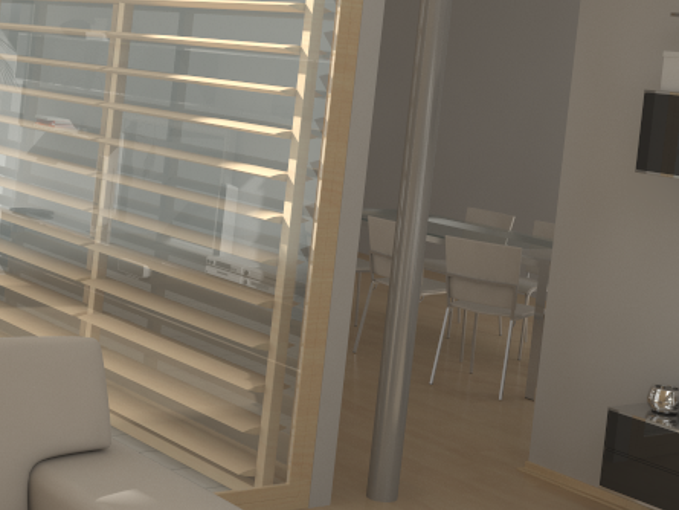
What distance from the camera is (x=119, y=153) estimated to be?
4.36 m

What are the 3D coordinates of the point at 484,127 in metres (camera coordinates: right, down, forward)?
(1.24, -1.09, 11.50)

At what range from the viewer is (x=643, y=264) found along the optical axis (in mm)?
5349

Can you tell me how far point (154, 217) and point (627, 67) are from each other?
210 cm

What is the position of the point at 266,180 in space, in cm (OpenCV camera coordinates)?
(-25, -26, 472)

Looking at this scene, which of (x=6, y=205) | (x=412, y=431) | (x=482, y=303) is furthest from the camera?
(x=482, y=303)

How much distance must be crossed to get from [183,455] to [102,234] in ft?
2.77

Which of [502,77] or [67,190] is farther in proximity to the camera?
[502,77]

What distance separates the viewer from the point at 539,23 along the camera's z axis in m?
11.0

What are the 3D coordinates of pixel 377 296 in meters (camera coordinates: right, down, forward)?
(0.29, 0.31, 10.23)

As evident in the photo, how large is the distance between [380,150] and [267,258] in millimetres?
7902

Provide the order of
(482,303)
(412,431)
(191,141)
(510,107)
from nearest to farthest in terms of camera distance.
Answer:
(191,141), (412,431), (482,303), (510,107)

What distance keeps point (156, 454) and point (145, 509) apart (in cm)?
156

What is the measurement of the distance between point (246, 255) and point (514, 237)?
3.71m

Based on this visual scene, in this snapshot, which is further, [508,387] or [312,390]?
[508,387]

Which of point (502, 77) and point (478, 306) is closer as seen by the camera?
point (478, 306)

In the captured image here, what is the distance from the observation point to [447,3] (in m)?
5.01

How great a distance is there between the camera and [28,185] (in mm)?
4194

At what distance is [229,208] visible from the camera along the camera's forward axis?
4.65 m

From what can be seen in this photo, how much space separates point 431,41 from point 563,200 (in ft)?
3.50

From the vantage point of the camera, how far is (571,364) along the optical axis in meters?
5.65

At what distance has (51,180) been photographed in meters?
4.24

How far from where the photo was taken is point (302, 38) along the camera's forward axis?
4715mm
